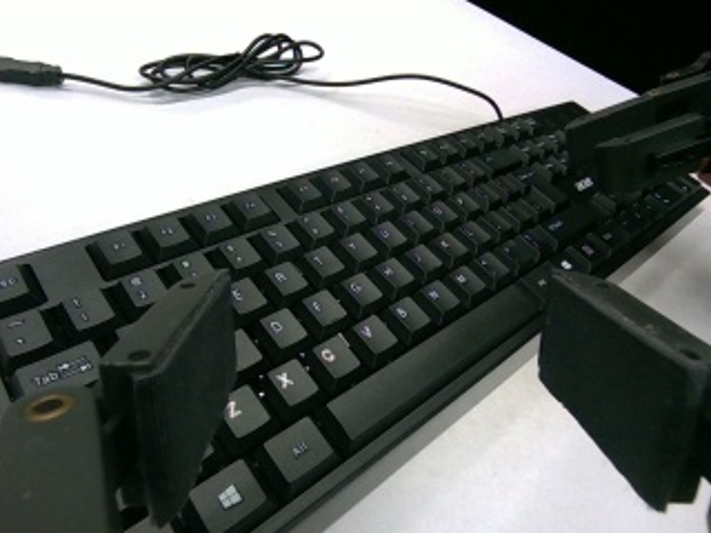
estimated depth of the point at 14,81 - 268 millimeters
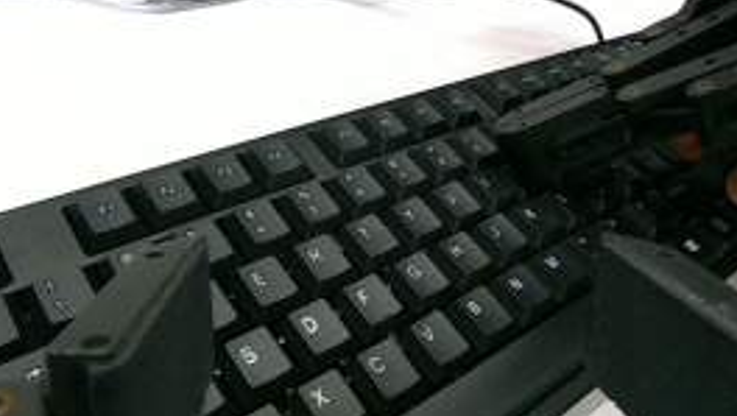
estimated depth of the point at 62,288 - 150 millimeters
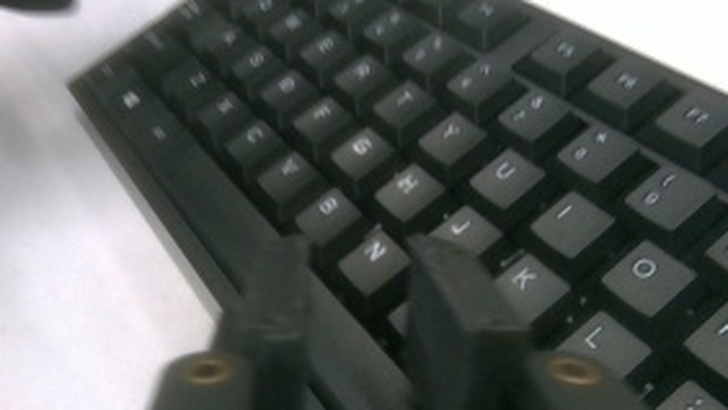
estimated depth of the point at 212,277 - 146 millimeters
